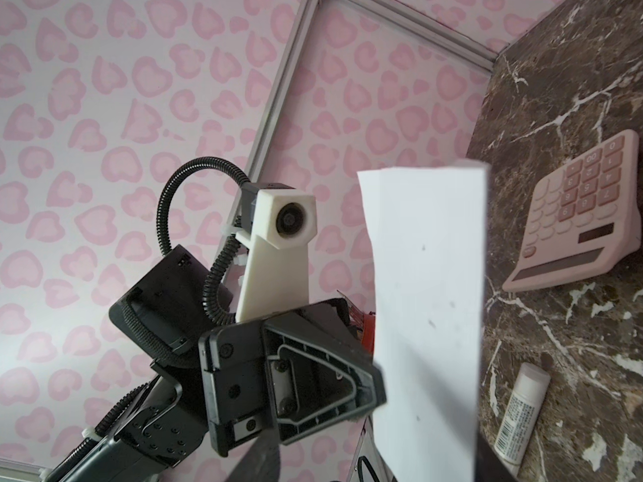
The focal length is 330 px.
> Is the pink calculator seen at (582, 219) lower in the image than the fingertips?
No
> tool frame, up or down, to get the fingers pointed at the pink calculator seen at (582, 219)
Down
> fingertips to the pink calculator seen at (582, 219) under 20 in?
Yes
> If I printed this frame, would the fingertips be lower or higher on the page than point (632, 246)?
Lower
